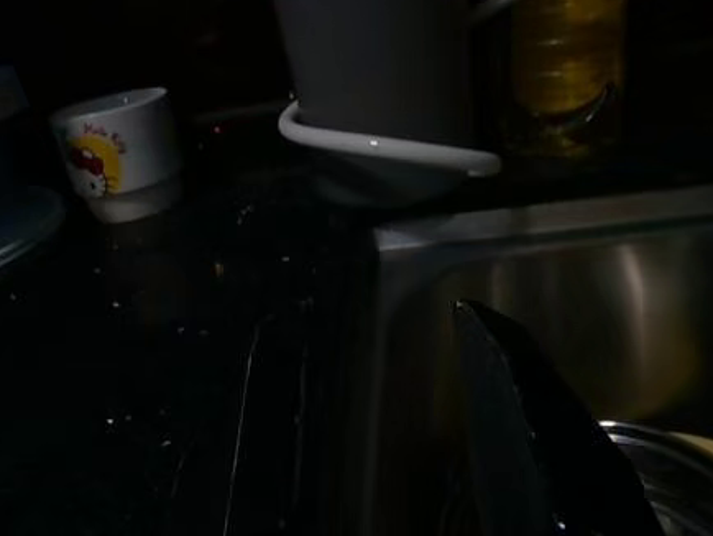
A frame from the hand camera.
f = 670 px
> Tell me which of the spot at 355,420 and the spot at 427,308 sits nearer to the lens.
the spot at 355,420
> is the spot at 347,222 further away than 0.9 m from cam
no
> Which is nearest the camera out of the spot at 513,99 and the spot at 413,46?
the spot at 413,46
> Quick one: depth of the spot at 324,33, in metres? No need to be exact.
0.38 m
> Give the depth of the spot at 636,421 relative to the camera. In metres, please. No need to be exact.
0.43 m
